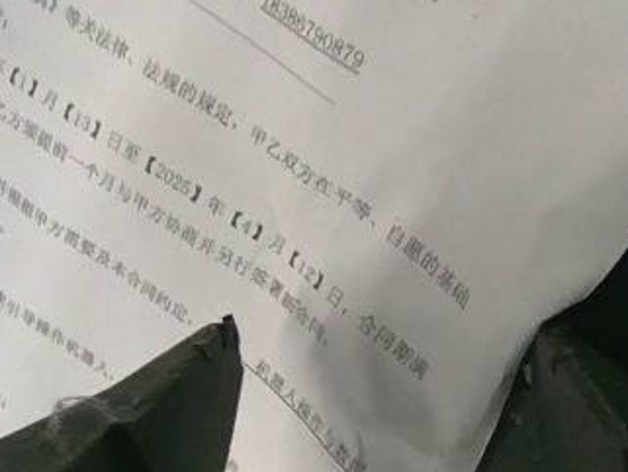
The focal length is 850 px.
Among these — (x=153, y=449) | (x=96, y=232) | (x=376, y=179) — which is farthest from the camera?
(x=96, y=232)

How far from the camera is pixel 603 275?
140 millimetres

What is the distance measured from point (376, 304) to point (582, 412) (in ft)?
0.218

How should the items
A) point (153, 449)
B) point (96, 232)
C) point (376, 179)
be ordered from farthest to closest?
point (96, 232) > point (376, 179) > point (153, 449)

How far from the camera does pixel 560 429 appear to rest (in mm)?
111

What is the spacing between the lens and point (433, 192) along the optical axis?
151 mm

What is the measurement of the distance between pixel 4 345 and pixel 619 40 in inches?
6.31

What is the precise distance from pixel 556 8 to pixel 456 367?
0.067 meters

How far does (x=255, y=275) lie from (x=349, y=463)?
0.141ft

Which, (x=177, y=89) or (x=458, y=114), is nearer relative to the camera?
(x=458, y=114)

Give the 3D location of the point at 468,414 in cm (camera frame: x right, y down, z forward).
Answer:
(3.0, 3.4, 15.8)

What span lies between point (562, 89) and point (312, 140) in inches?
1.90

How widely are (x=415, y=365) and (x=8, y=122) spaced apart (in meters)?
0.106

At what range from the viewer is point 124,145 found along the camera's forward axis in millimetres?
183

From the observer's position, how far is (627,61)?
0.425ft

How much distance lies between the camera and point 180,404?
11.4 centimetres

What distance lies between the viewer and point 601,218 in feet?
0.449

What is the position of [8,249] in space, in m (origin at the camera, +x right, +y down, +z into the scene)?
(-0.070, 0.003, 0.207)

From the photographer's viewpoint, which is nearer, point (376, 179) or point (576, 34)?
point (576, 34)

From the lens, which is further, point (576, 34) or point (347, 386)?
point (347, 386)

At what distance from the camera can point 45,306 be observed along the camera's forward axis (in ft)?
0.673

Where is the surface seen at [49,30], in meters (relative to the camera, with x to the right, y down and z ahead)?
(-0.054, -0.043, 0.185)

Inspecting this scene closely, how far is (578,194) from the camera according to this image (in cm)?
13.8
